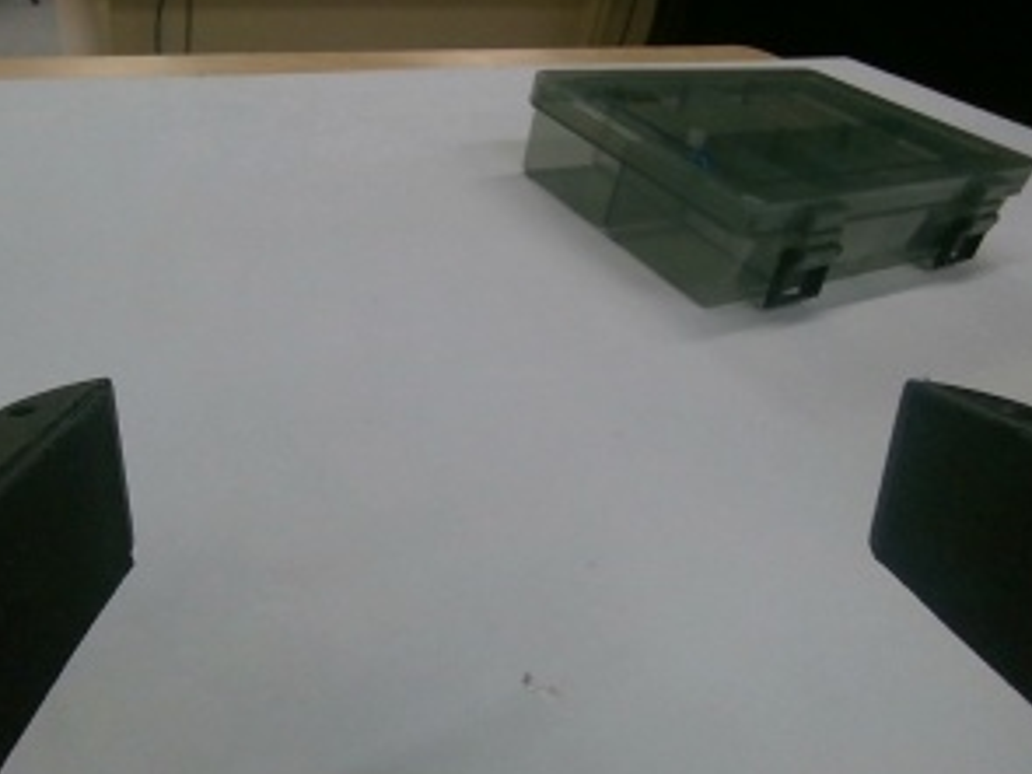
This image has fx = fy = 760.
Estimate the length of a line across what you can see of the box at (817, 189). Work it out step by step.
Actual size ≈ 21.1 cm
Endpoints: (550, 189), (1016, 189)
Apparent size = 1016 − 550 = 466 px
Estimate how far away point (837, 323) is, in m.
0.297
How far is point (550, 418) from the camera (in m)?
0.227
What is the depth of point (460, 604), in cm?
17.0
